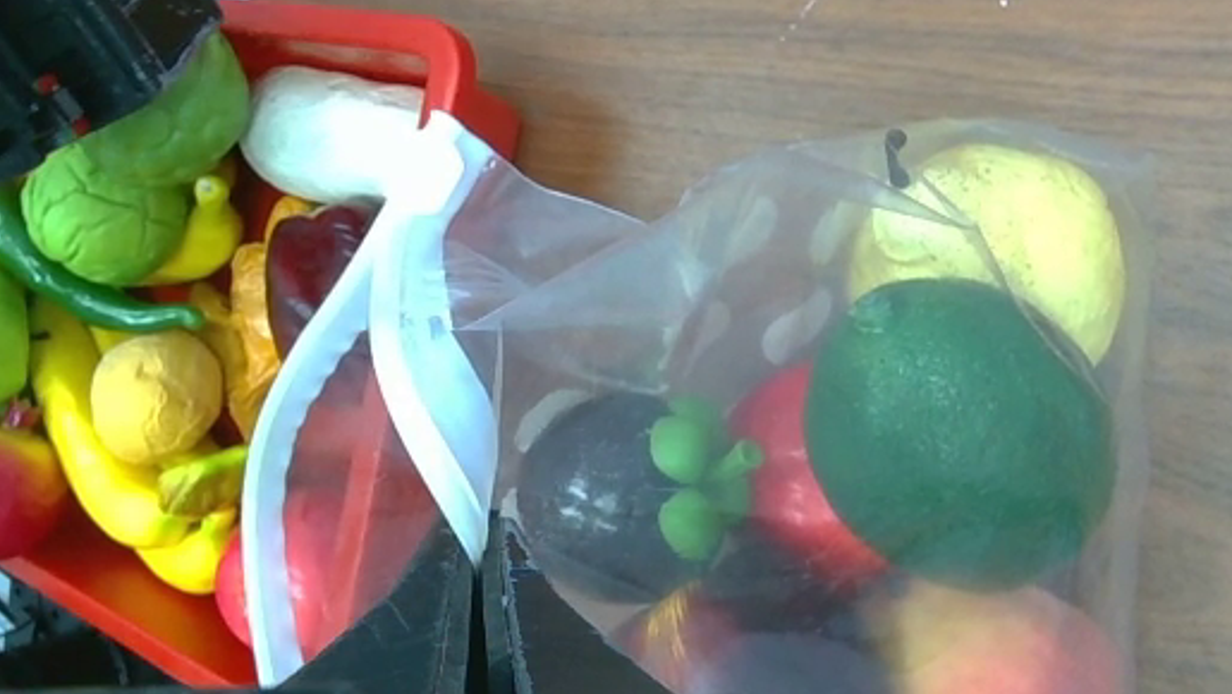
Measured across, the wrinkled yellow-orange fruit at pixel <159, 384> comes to 6.1 centimetres.
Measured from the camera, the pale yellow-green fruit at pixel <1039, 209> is 24.6 centimetres away.
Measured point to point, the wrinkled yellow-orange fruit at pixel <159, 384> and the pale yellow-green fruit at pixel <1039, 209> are 34.8 centimetres apart.
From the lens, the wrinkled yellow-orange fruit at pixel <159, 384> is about 42.7 centimetres away.
